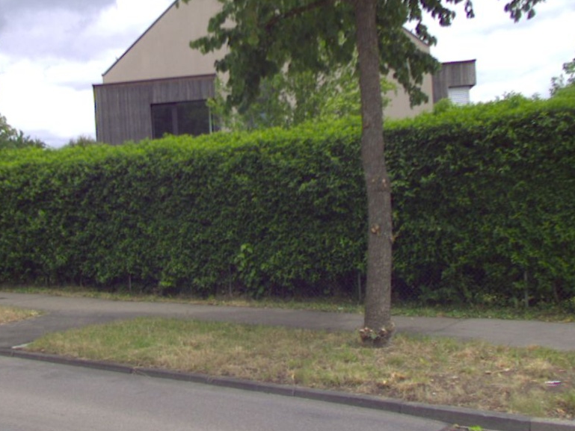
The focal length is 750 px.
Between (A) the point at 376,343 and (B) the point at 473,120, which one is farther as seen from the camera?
(B) the point at 473,120

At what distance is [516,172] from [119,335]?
230 inches

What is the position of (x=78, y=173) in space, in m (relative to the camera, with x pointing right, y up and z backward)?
(-4.41, 0.86, -15.27)

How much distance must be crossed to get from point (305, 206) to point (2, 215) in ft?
25.7

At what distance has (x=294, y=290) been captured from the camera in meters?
12.8

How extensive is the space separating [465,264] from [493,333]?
2.08 m

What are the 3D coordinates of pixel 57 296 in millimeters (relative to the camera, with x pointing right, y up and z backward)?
(-4882, -1664, -15269)

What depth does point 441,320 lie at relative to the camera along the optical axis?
10.5 metres

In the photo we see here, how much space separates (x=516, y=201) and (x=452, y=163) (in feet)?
3.29

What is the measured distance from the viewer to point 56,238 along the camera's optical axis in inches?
613

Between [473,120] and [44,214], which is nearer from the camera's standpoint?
[473,120]

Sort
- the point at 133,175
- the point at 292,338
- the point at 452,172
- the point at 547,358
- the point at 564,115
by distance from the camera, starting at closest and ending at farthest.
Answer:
the point at 547,358 < the point at 292,338 < the point at 564,115 < the point at 452,172 < the point at 133,175

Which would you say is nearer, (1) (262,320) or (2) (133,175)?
(1) (262,320)

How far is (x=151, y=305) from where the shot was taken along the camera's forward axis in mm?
13249

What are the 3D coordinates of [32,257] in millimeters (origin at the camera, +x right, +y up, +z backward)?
(-5681, -903, -15990)

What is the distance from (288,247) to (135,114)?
1498 cm

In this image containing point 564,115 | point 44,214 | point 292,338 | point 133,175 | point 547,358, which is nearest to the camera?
point 547,358

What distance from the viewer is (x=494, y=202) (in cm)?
1107

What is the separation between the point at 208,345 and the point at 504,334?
139 inches

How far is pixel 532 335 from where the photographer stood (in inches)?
361

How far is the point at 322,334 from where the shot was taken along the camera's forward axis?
30.2ft

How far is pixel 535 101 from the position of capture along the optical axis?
11.1 m

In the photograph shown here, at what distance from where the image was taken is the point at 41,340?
30.0 ft
